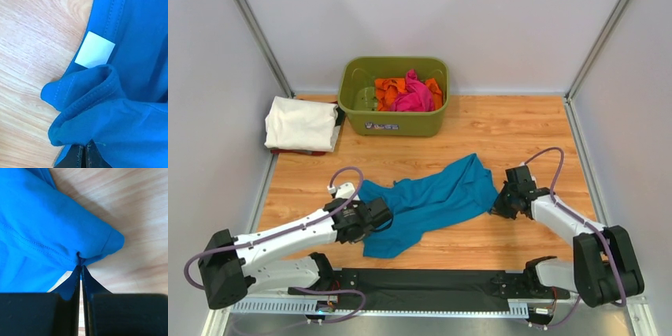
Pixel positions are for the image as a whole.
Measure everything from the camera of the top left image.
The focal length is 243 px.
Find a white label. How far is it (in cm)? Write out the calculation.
Location: (95, 51)
Edge pixels: (86, 68), (102, 37)
Apparent size = sqrt((102 - 86)^2 + (68 - 37)^2) = 35 px
Actual size ≈ 2.5 cm
Depth = focal length * actual size / apparent size = 243 * 2.5 / 35 = 17.4 cm
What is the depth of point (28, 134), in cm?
21.1
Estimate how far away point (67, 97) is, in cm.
18.5
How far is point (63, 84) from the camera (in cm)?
18.5
